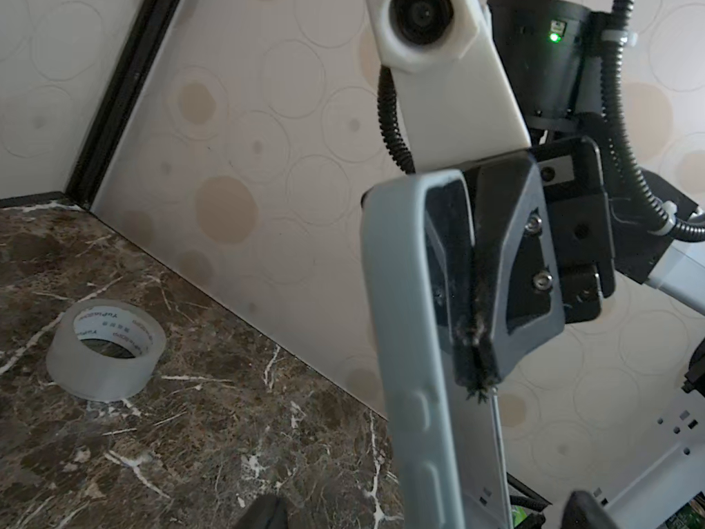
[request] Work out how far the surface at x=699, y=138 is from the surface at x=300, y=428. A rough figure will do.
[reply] 65 centimetres
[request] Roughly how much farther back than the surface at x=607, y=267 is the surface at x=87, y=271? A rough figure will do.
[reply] Roughly 47 centimetres farther from the camera.
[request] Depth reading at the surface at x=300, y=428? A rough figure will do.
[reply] Close to 61 centimetres.
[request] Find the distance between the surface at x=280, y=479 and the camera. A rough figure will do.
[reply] About 54 centimetres from the camera.
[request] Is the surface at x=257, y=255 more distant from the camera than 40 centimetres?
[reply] Yes.
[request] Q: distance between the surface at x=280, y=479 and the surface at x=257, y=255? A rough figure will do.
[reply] 35 centimetres or so.
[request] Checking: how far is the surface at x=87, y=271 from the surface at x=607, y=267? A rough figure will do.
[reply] Straight line: 64 centimetres.
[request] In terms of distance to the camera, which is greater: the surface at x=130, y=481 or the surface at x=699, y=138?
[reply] The surface at x=699, y=138 is further away.
